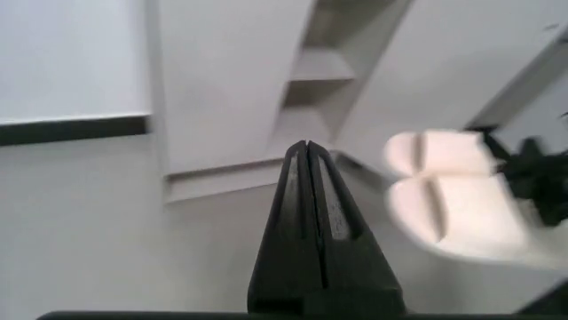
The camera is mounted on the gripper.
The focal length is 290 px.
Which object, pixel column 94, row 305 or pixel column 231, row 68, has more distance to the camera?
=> pixel column 94, row 305
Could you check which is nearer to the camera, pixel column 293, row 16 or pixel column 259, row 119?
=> pixel column 293, row 16
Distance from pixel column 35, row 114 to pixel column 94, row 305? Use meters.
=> about 0.395 metres
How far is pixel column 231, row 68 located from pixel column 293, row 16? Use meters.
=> about 0.114 metres
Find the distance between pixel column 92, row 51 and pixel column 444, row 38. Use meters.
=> about 0.638 metres
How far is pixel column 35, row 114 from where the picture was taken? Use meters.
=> about 0.573 metres
